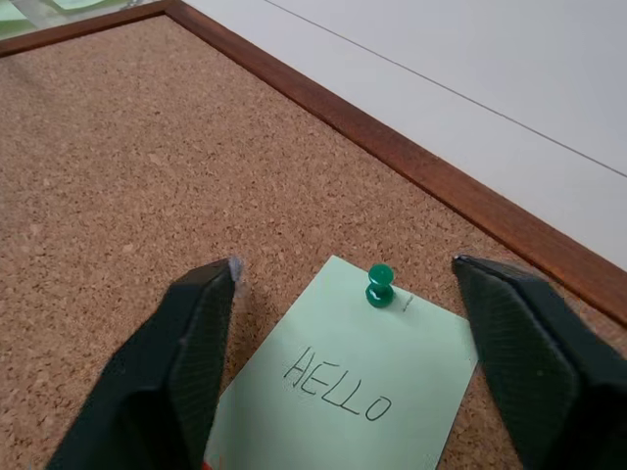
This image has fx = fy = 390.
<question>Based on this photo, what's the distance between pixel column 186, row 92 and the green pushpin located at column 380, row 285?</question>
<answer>about 14.5 cm</answer>
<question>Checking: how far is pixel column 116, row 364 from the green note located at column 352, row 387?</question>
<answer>about 5.8 cm</answer>
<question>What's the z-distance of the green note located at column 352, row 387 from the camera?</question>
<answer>about 9.7 cm</answer>
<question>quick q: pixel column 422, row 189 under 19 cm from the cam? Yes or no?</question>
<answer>yes</answer>
